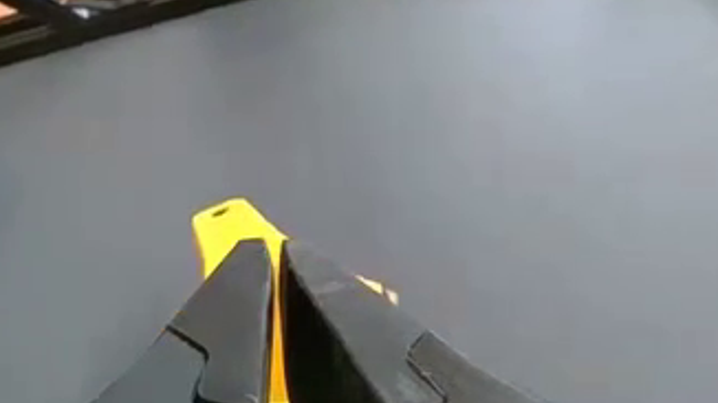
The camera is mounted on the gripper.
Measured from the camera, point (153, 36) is 24 inches away.
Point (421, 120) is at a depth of 19 inches.
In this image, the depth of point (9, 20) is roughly 25 inches.
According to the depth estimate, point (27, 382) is 13 inches from the camera.
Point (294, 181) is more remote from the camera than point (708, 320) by 4 inches.
